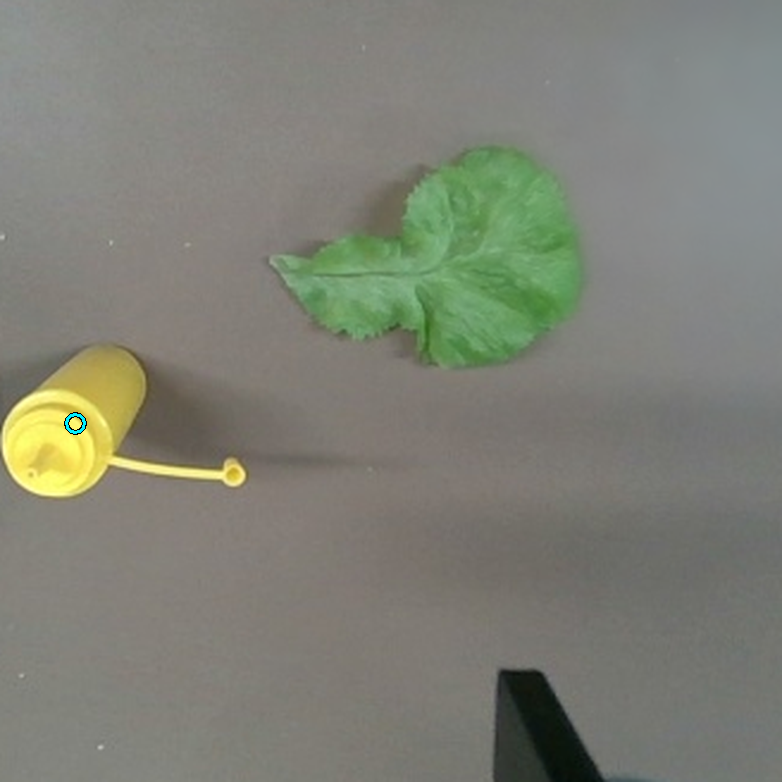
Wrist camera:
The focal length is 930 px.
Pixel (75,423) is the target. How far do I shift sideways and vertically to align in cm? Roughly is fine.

Left 8 cm, up 0 cm

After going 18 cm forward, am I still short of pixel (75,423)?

Yes

